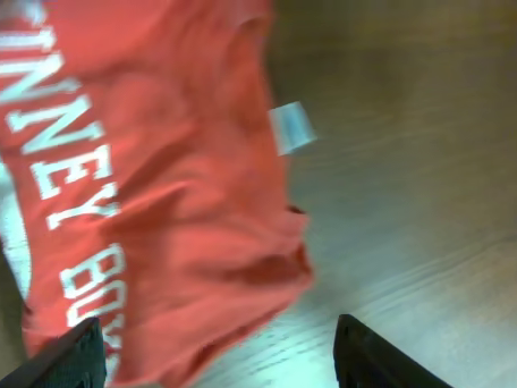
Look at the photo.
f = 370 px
Is the fabric at (109, 103) beyond where the jaws end up after a 6 centimetres advance along their pointing direction?
yes
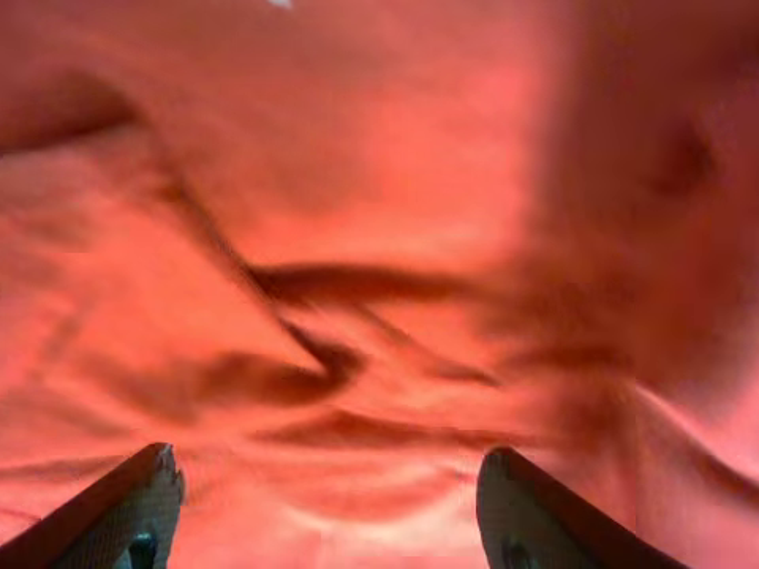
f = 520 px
Is the fabric at (340, 242) beyond where the jaws end up after a 2.4 centimetres advance along their pointing direction?
yes
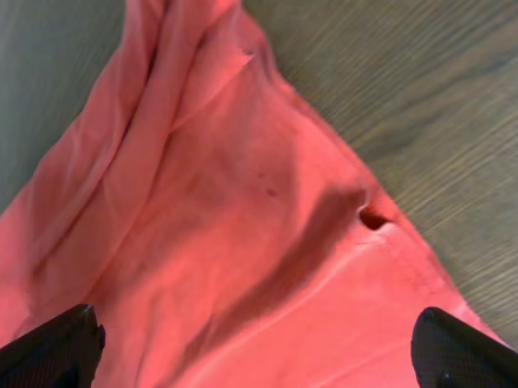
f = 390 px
Is the red cloth at (201, 217) beyond where the jaws end up after a 10 centimetres advance along their pointing direction?
yes
